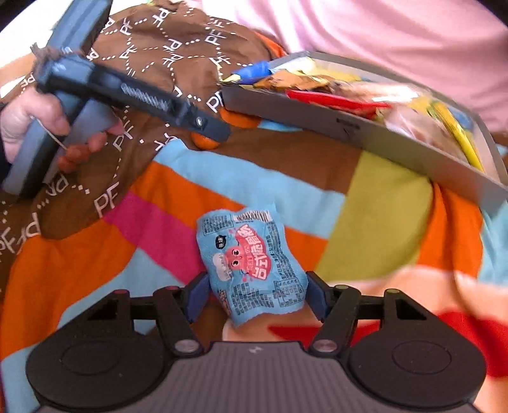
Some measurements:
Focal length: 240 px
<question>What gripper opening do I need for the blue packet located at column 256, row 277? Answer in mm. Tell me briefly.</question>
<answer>Just about 48 mm.</answer>
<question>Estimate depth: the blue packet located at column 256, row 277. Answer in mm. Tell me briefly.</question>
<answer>Close to 124 mm.</answer>
